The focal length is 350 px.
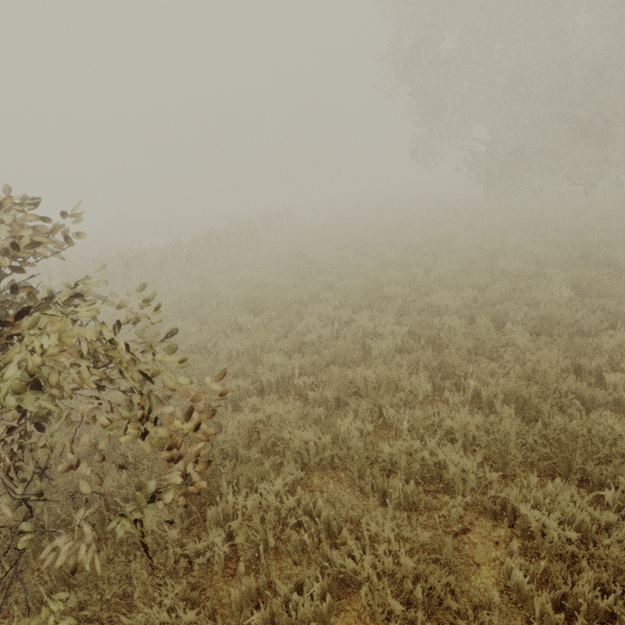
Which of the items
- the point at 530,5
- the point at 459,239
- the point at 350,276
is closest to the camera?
the point at 350,276

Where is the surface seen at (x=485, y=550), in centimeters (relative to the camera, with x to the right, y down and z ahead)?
(161, 221, 337)

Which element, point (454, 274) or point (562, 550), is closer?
point (562, 550)

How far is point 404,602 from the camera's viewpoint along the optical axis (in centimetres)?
299

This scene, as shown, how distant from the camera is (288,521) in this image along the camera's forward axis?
3.75 m

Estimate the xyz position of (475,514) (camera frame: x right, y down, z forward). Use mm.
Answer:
(1665, 2071, 3712)

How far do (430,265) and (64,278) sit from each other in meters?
14.3

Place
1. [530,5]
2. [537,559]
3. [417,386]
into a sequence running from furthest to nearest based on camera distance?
[530,5] → [417,386] → [537,559]

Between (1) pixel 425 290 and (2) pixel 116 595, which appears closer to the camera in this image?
(2) pixel 116 595

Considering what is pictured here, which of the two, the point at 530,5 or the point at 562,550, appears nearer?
the point at 562,550

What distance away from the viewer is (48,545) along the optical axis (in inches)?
123

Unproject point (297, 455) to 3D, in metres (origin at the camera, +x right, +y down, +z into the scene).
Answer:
(-0.20, 1.81, 4.47)

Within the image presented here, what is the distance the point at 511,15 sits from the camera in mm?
22728

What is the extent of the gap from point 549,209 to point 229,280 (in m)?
16.5

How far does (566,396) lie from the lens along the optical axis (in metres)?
4.99

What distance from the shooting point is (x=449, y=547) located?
306 centimetres

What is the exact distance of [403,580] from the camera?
3.09 metres

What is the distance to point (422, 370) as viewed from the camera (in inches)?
219
